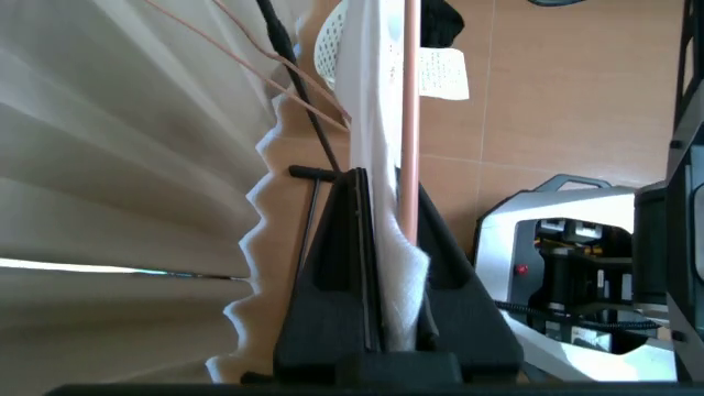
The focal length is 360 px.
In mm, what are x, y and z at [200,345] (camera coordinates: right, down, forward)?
(-436, 437, 1058)

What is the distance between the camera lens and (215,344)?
1134mm

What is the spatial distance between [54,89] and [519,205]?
1.07m

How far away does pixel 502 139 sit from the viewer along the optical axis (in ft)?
4.37

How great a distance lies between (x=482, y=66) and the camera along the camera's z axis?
1.42m

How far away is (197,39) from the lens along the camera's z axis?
0.89 m

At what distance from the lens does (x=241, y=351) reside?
1282 millimetres

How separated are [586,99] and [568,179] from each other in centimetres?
47.3

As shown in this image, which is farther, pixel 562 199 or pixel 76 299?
pixel 562 199

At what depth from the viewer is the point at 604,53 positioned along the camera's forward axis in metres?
1.36

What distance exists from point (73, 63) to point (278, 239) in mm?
885

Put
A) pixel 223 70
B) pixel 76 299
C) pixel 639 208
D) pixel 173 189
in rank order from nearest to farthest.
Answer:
pixel 639 208, pixel 76 299, pixel 173 189, pixel 223 70

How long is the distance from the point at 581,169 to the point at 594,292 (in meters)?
0.51

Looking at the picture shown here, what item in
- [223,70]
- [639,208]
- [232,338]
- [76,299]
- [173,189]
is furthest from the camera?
[232,338]

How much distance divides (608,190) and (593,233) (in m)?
0.13

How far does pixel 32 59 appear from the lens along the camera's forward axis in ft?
1.73

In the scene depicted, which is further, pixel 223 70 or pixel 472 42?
pixel 472 42

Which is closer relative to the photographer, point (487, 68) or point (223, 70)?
point (223, 70)

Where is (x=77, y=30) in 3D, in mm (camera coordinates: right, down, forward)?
(-441, -274, 582)

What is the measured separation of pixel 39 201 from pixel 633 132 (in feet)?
5.46

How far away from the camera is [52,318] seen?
0.62m

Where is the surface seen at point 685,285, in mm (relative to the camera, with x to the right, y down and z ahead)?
(376, 98, 398)

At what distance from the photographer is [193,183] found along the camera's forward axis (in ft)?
3.01
